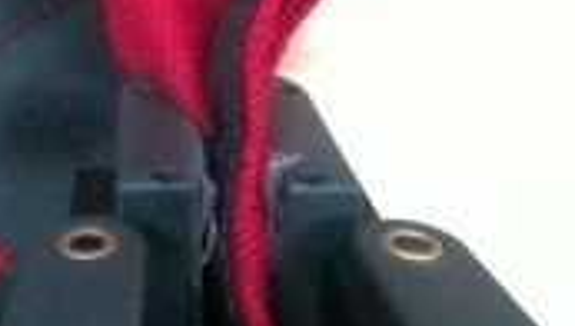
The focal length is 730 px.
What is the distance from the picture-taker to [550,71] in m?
0.153

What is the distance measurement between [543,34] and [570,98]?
0.014m

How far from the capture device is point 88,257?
0.226 feet

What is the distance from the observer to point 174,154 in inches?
3.25

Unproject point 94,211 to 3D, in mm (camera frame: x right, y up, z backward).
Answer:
(-23, -6, -85)

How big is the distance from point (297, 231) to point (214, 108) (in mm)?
21

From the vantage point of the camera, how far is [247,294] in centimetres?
8.2

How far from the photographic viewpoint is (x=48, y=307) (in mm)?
62

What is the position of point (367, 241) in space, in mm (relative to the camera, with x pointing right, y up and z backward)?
(7, -8, -76)

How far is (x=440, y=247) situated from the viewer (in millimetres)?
76

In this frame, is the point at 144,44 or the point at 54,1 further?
the point at 54,1

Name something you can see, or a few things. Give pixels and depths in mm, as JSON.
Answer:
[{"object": "red cap", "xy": [230, 151], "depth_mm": 87}]

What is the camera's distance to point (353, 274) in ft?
0.241

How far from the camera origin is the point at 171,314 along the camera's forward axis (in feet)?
0.263

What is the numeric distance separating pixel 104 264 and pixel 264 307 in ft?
0.071

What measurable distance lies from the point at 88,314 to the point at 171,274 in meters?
0.018
